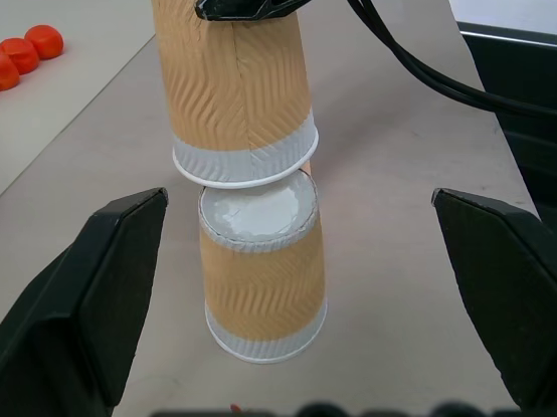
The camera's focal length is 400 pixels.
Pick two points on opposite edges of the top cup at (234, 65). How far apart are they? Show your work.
True size ≈ 5.3 cm
Edges: (163, 76), (303, 56)
Size in the image = √((303 - 163)² + (76 - 56)²) = 141 px
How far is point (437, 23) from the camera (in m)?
0.501
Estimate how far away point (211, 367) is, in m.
0.198
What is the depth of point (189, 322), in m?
0.217
